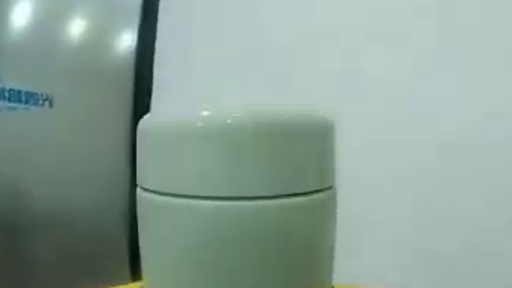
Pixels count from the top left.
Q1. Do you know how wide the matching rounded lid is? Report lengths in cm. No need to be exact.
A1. I'd put it at 2 centimeters.

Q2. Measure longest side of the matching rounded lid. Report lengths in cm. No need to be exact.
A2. About 5 centimeters, I think.

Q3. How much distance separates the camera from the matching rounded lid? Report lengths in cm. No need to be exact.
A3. It's roughly 7 centimeters from the lens.

